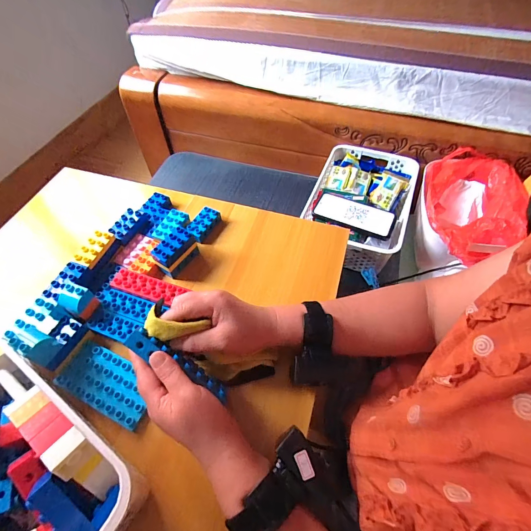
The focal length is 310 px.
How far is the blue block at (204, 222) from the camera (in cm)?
53.7
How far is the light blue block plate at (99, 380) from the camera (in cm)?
39.1
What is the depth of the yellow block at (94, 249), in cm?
46.6
